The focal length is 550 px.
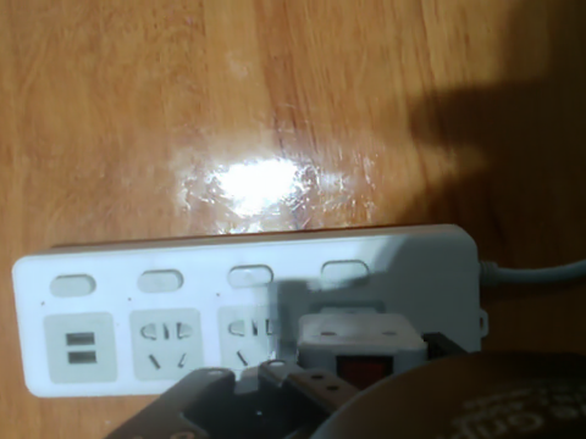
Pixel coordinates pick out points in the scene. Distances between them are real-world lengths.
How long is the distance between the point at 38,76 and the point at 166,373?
0.163 metres

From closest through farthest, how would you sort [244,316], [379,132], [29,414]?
[244,316] < [379,132] < [29,414]

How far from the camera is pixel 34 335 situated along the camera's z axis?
25.6cm

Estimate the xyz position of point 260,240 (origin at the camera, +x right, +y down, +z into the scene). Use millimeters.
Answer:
(-15, 10, 248)

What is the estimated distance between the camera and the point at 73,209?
0.283 metres

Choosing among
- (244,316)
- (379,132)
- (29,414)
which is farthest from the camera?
(29,414)

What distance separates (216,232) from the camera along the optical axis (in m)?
0.279

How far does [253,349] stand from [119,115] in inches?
5.31

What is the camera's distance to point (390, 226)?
0.274m

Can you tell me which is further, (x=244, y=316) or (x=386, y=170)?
(x=386, y=170)

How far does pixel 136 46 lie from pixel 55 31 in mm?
42

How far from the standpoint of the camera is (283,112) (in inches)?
10.68

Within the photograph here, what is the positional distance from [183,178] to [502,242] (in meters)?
0.159

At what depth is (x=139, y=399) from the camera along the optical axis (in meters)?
0.292

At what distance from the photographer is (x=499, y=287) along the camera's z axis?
27.2 centimetres

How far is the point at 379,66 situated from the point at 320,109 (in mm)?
34

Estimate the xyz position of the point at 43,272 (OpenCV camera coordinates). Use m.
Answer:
(-0.116, 0.025, 0.252)

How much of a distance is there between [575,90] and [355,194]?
110mm

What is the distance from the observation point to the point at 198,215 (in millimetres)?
279

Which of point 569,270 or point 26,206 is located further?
point 26,206

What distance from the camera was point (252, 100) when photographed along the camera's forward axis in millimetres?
272

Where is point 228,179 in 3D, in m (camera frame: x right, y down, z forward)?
(-0.032, -0.020, 0.276)
